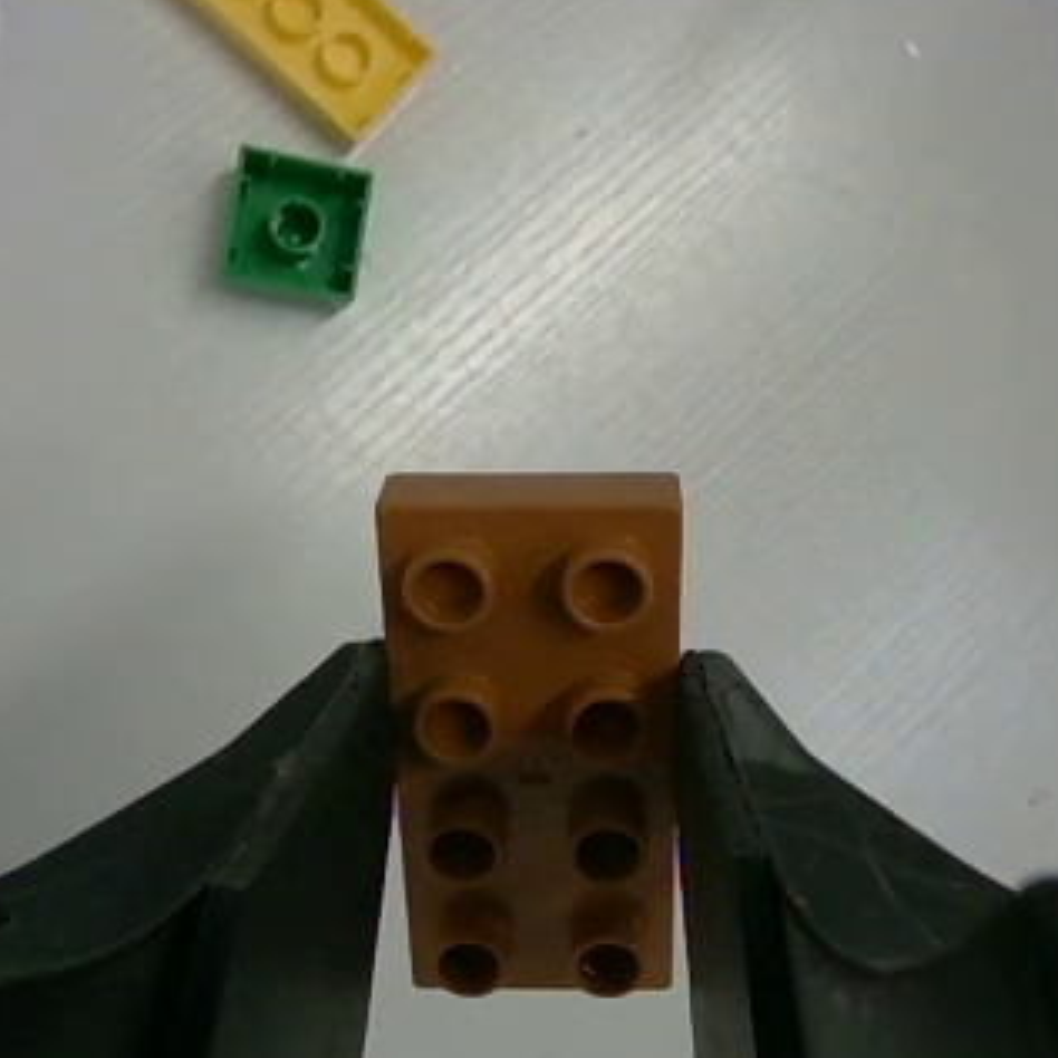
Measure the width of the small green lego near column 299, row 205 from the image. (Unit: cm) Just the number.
3.1
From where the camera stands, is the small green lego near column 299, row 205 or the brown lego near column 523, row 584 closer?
brown lego
